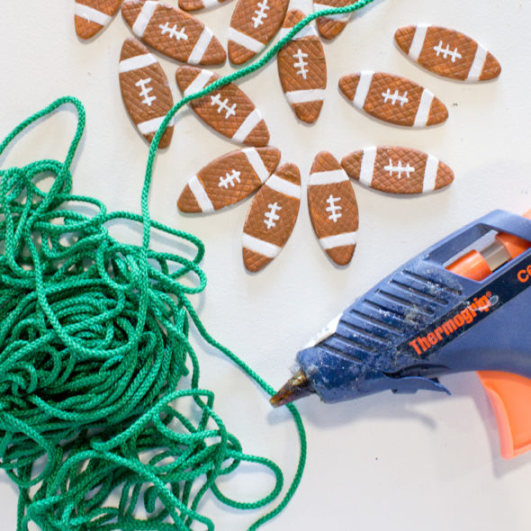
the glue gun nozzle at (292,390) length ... 0.7 in
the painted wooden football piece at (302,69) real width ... 0.8 in
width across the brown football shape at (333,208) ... 0.8 in
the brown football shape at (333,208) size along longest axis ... 2.0 in
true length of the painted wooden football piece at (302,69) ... 1.9 in
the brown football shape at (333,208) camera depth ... 15.5 in
